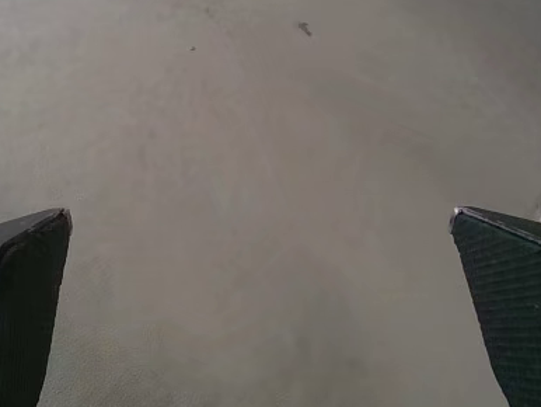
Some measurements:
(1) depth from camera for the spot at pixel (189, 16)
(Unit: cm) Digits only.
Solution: 21.9
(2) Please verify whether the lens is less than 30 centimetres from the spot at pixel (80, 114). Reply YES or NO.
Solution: YES
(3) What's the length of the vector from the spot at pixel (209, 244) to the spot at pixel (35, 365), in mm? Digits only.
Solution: 79
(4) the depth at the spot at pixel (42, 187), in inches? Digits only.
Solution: 5.9
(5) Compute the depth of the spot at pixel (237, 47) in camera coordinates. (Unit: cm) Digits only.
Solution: 21.6
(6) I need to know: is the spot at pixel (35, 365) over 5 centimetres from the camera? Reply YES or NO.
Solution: YES
